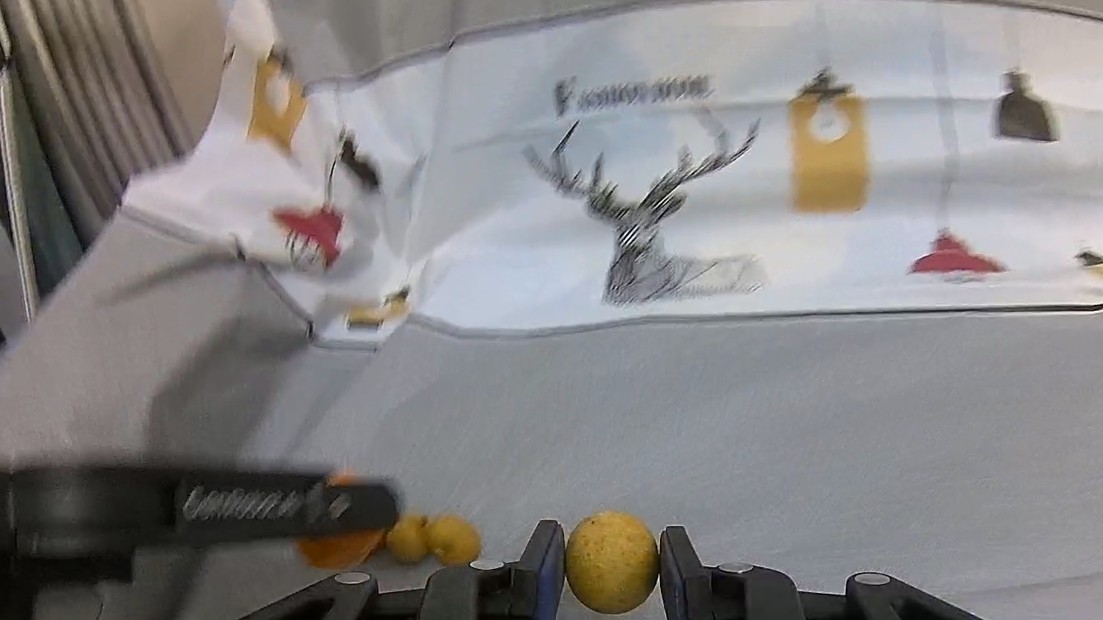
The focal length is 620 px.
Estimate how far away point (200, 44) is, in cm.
67.0
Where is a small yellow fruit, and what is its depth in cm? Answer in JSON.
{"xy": [611, 561], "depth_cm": 12.9}
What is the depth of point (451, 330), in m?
0.455
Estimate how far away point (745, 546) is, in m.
0.303
